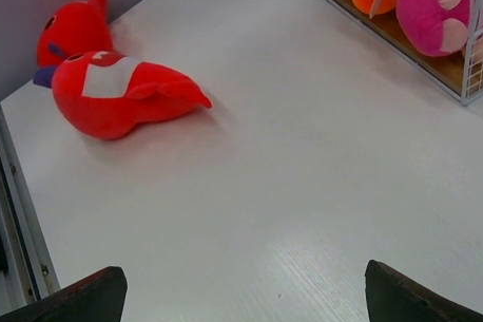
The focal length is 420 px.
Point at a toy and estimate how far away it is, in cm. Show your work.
Pixel: (107, 92)
Edges: (59, 109), (173, 70)
Apparent size = sqrt((173 - 59)**2 + (109 - 70)**2) = 120 px
Actual size ~ 14.3 cm
Depth = focal length * actual size / apparent size = 420 * 14.3 / 120 = 50.0 cm
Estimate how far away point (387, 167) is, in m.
0.400
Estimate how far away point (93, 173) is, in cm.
53.4
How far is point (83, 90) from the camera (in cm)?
47.2
